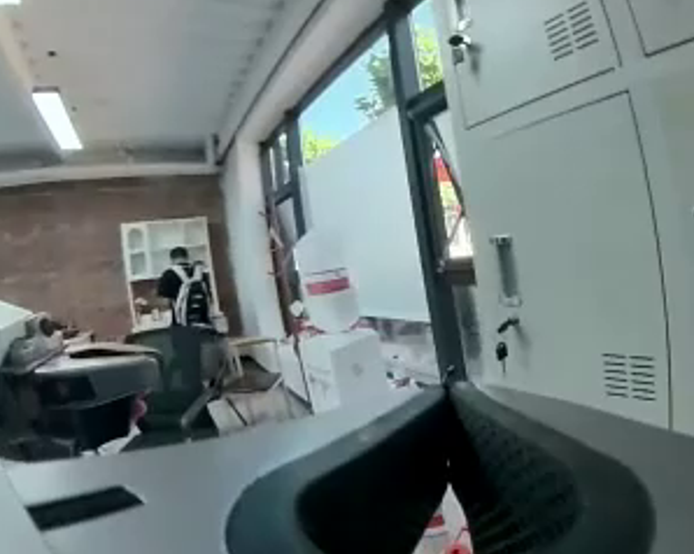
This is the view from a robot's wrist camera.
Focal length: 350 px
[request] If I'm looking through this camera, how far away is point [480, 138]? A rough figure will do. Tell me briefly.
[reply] From where the picture was taken, point [480, 138] is about 0.5 meters away.
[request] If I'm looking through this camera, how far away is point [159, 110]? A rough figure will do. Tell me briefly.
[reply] From where the picture was taken, point [159, 110] is about 3.4 meters away.
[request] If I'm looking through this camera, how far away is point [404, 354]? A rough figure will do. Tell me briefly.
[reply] From where the picture was taken, point [404, 354] is about 2.3 meters away.
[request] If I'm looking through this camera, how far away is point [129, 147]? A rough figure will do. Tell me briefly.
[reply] From where the picture was taken, point [129, 147] is about 4.2 meters away.
